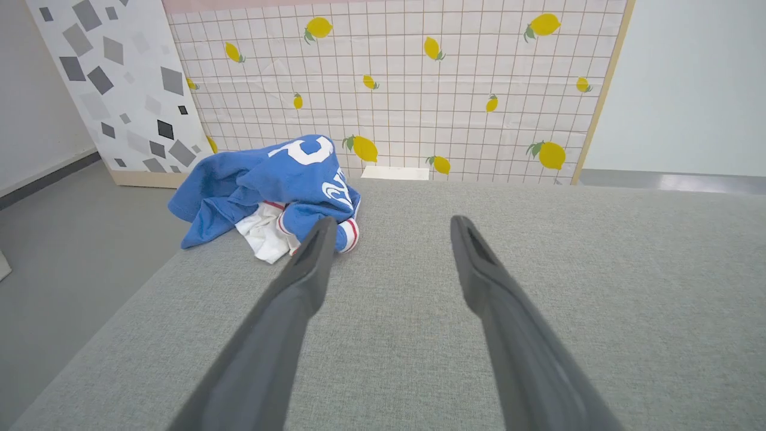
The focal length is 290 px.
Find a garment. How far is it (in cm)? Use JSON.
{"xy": [288, 172], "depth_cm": 30.3}
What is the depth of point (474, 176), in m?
0.931
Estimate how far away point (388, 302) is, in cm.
25.3
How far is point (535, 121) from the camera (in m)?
0.825
